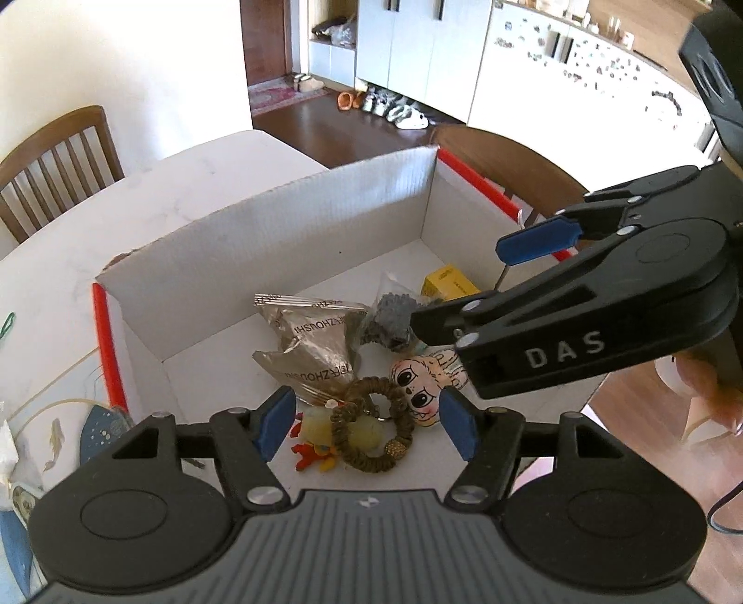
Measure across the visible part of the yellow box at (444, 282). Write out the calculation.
Real size ≈ 3.9 cm
Endpoints: (421, 289), (466, 277)
Size in the image = √((466 − 421)² + (289 − 277)²) = 47 px
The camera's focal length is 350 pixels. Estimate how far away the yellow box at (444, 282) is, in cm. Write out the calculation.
Depth = focal length × real size ÷ size in the image = 350 × 3.9 ÷ 47 = 29.0 cm
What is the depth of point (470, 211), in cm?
26.4
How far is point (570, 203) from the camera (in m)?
0.415
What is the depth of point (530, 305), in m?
0.089
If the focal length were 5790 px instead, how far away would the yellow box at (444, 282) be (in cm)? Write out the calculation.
Depth = focal length × real size ÷ size in the image = 5790 × 3.9 ÷ 47 = 480.4 cm
